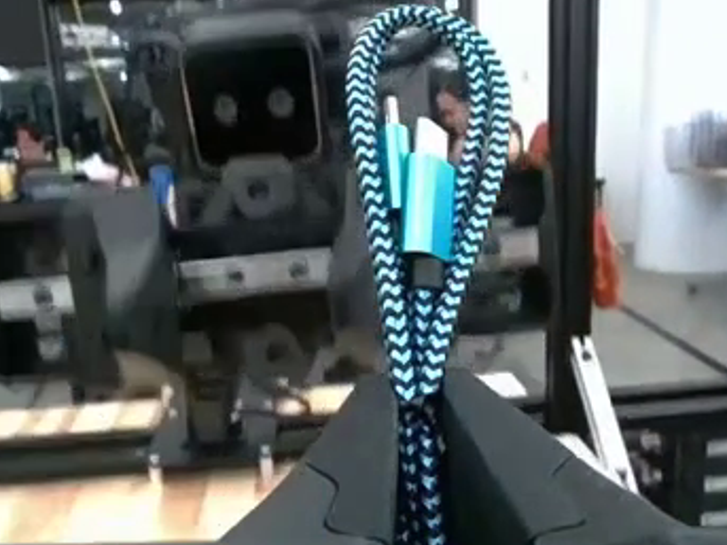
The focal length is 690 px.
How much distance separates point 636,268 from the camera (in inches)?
175.06

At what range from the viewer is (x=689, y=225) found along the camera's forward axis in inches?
159.12

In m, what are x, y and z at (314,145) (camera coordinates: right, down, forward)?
(-0.017, -0.044, 0.240)

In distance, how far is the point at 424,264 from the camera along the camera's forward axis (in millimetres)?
105

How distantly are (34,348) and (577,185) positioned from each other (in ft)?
1.770

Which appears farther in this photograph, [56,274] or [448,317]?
[56,274]

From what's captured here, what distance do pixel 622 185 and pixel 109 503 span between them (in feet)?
13.535

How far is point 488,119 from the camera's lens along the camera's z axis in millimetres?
115

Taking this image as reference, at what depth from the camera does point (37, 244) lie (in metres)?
0.232

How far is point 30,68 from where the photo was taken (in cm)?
418.9

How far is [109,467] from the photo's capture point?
2.203 feet

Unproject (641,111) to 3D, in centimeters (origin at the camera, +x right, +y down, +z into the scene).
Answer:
(160.4, -93.1, 401.8)

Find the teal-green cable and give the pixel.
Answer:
(424, 151)

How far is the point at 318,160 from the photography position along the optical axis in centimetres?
23.9

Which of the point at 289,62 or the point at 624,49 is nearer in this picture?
the point at 289,62

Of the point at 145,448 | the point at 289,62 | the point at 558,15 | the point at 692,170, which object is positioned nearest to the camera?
the point at 289,62

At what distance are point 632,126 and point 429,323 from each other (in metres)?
4.366

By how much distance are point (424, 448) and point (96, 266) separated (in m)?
0.155
